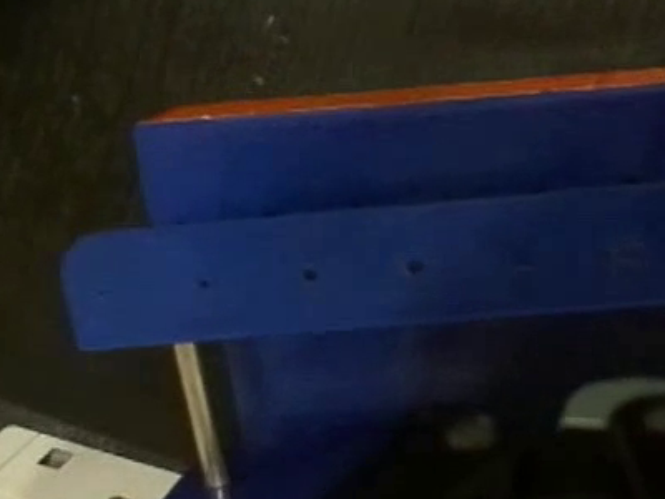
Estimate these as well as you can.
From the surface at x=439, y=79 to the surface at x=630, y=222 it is 14 cm.
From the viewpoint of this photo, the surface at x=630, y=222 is 20 cm away.
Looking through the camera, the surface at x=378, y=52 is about 34 cm away.
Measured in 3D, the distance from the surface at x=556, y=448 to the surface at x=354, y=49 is 23 cm.
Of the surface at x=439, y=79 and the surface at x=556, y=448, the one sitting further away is the surface at x=439, y=79.
